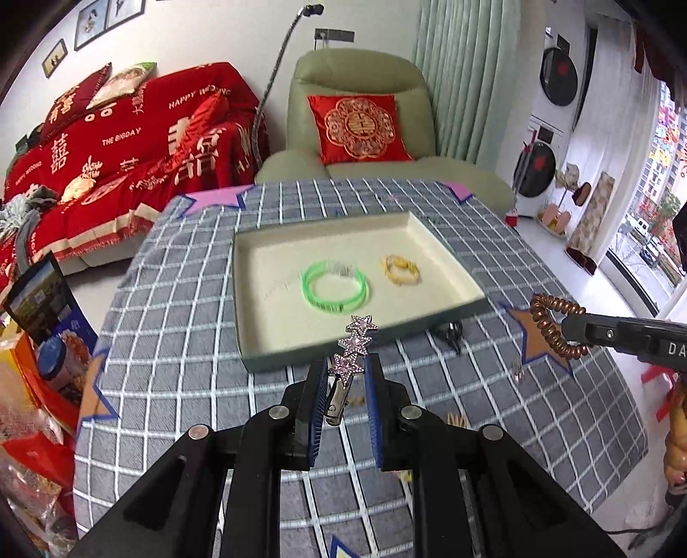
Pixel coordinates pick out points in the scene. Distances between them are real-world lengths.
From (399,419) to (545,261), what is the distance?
1995 mm

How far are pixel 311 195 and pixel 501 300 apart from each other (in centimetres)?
39.7

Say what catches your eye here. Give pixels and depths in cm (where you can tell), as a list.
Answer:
- gold bracelet [400,271]
- star hair clip [350,365]: 12.0 cm
- tray [253,326]: 27.4 cm
- green bangle [335,288]
- tabletop [180,326]: 26.6 cm

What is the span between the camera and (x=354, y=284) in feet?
1.087

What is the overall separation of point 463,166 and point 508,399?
1.033 metres

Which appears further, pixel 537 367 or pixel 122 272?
pixel 122 272

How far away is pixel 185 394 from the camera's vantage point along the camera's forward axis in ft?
0.694

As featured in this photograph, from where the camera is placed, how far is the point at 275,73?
0.607 metres

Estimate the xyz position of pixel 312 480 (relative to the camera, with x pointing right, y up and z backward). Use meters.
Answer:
(-0.027, -0.151, -0.175)

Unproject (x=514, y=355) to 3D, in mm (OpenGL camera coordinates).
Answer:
(205, -75, -271)

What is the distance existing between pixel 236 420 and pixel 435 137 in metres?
1.568

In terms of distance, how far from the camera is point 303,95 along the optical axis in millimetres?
978

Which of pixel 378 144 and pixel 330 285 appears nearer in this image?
pixel 330 285

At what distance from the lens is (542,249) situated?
157.8cm

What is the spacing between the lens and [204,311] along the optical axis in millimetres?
286

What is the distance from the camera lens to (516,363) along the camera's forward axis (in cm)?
26.2

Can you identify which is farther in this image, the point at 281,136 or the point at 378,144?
the point at 281,136

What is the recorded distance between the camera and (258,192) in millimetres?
516
